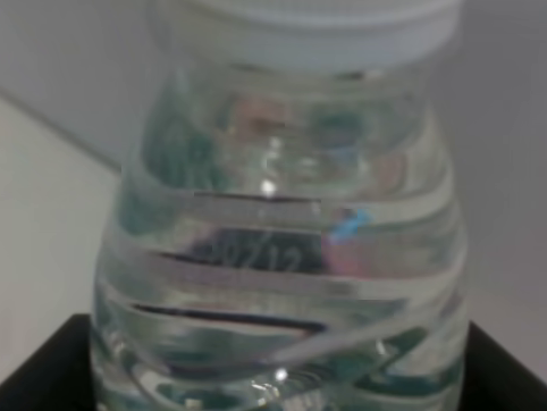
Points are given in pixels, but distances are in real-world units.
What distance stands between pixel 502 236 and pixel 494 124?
0.221 ft

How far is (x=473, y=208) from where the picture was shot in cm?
36.7

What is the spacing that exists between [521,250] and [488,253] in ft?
0.066

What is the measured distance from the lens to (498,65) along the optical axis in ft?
1.016

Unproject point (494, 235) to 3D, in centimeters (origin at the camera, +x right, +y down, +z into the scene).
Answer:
(11.6, 1.6, 36.8)

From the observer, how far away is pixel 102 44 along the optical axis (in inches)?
19.47

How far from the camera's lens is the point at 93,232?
1.818ft

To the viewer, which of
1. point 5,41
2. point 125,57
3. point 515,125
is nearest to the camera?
point 515,125

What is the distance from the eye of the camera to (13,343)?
46.5 centimetres

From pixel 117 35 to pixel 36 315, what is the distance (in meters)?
0.206

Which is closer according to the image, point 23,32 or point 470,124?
point 470,124

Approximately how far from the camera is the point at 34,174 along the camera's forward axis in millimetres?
606

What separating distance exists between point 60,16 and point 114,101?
7.3 centimetres

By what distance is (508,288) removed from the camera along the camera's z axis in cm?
38.4

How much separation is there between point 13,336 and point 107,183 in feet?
0.578

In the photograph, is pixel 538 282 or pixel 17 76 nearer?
pixel 538 282

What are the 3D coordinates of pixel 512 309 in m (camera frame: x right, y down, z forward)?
(0.133, 0.058, 0.391)

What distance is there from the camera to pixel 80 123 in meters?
0.584

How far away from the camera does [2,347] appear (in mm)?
462

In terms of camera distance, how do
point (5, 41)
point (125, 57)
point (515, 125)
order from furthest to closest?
1. point (5, 41)
2. point (125, 57)
3. point (515, 125)

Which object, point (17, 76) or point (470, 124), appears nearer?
point (470, 124)

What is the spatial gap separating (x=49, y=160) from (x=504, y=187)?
424 mm

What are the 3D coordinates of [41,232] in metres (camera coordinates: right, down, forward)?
(-0.188, 0.022, 0.550)
